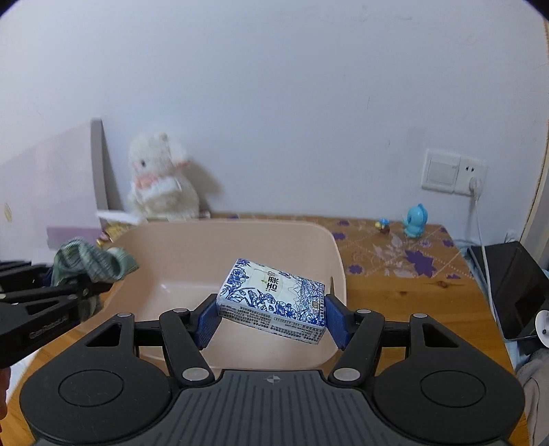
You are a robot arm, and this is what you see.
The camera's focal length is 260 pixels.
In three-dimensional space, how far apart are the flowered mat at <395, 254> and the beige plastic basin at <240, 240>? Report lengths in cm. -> 29.4
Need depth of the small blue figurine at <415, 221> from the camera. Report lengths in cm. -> 46.8
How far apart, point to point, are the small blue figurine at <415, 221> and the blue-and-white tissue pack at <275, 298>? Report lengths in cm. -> 45.1
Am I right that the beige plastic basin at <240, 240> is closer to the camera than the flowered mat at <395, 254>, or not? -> yes
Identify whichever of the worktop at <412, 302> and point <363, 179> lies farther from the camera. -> point <363, 179>
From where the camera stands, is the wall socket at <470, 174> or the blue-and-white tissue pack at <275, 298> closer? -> blue-and-white tissue pack
